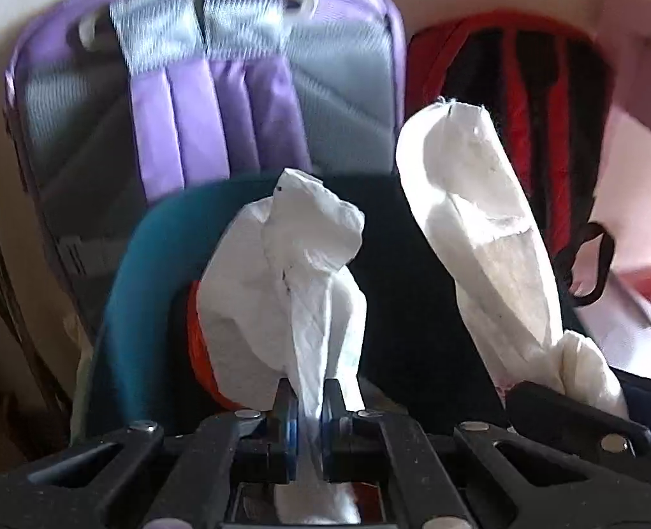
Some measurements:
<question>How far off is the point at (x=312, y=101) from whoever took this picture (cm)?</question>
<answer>about 31.3 cm</answer>
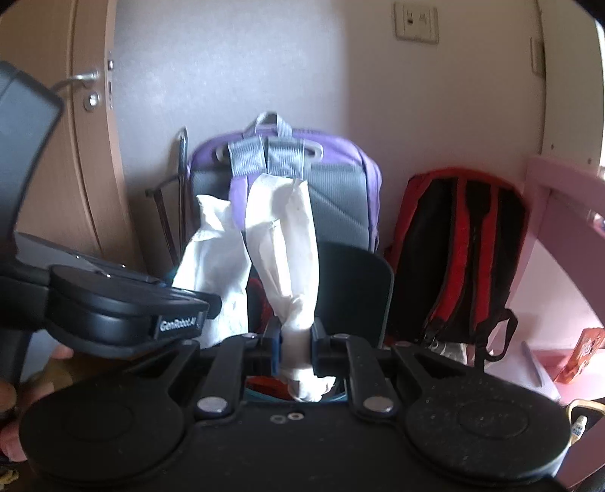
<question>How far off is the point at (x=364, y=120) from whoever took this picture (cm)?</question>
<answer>about 47.9 cm</answer>
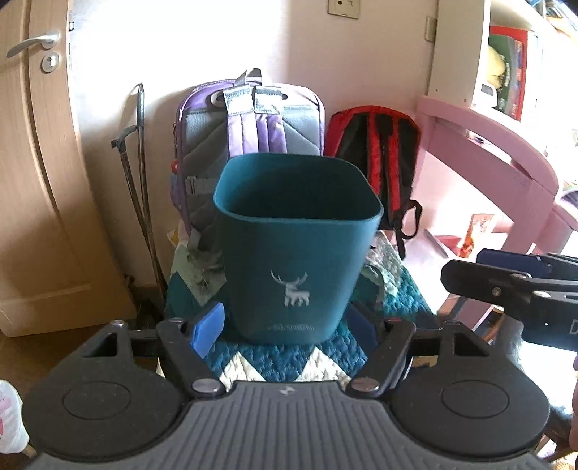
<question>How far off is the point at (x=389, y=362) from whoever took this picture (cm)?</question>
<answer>about 7.0 cm</answer>
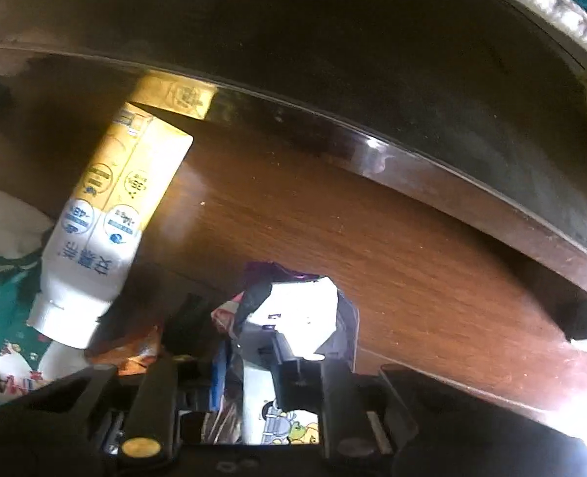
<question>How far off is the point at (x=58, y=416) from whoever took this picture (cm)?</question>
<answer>about 5.4 cm</answer>
